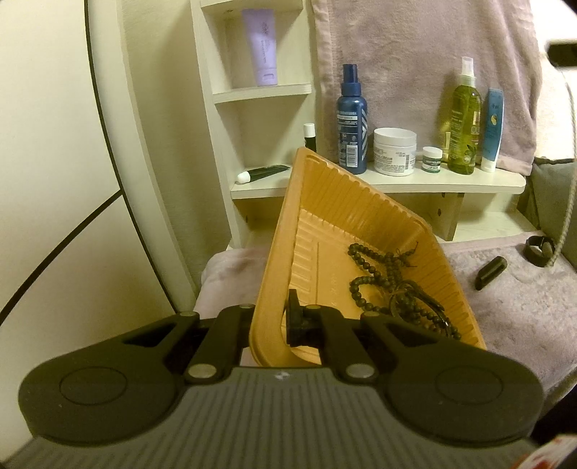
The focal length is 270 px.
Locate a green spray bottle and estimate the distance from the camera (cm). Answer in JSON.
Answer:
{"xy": [463, 119], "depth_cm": 30.2}

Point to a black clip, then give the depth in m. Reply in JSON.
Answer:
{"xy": [491, 272], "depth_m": 0.273}

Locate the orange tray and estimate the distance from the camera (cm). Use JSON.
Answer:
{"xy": [325, 202], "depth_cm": 32.4}

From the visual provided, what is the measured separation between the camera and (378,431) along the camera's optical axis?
0.127 feet

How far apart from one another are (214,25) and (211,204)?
316 millimetres

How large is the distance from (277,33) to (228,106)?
134 millimetres

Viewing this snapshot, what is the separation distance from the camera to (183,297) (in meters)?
0.576

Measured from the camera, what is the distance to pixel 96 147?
345 millimetres

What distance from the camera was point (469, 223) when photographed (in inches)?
15.82

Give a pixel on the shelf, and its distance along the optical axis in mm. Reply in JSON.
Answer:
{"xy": [415, 182], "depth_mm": 329}

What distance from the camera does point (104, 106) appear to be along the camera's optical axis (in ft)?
1.120

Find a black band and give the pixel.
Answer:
(539,246)

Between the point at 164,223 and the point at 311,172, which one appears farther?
the point at 164,223

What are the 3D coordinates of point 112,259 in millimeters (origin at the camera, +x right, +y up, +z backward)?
(-290, -51, -393)

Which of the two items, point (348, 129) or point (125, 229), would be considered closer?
point (348, 129)

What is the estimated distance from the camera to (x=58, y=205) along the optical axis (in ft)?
0.910

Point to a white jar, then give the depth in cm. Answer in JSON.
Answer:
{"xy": [394, 152], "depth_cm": 32.8}

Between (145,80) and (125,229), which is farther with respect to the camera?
(125,229)

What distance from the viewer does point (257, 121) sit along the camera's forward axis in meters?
0.392

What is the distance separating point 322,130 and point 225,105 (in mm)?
147

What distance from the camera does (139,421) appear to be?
4.0 centimetres

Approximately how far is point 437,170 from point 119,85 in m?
0.512

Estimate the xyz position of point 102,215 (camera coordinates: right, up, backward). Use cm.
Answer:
(-29.4, 2.4, -37.0)
